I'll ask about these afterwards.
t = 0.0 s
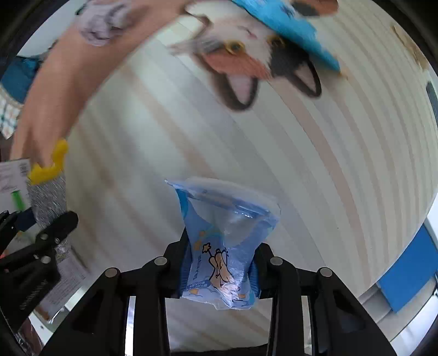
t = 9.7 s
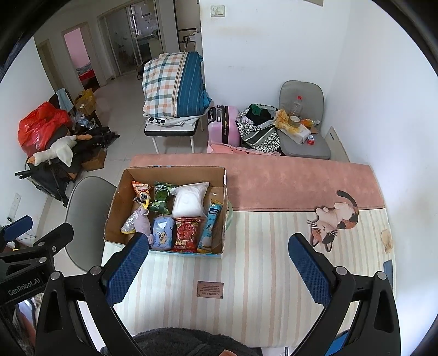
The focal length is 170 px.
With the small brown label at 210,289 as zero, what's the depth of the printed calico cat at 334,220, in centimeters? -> 8.7 cm
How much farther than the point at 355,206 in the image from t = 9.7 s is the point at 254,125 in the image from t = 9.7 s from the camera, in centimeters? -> 66.5 cm
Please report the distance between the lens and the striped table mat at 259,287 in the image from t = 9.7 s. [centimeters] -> 41.7 cm
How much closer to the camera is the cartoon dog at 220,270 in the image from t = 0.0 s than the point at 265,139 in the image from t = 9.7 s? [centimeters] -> 107.6 cm
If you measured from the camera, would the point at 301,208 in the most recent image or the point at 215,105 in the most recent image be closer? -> the point at 301,208 in the most recent image
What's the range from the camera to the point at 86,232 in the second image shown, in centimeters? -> 45.6 cm
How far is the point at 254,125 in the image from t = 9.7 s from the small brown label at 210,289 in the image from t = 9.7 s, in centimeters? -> 112.2 cm
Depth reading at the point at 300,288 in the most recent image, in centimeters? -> 40.1 cm
